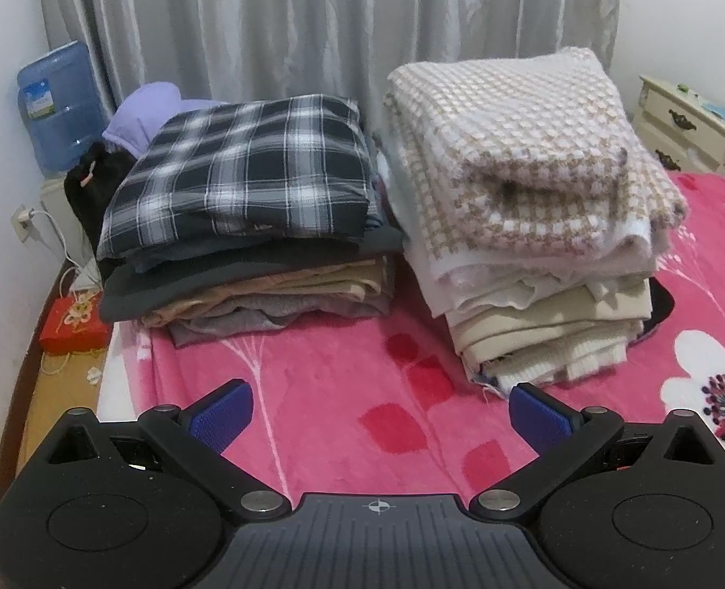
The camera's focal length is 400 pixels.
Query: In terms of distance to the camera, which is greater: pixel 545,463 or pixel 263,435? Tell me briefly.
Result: It's pixel 263,435.
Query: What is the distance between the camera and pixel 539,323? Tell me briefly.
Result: 28.0 cm, roughly.
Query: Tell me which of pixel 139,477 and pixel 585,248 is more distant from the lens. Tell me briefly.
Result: Pixel 585,248, I'd say.
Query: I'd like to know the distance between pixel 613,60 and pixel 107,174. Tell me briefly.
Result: 175.9 cm
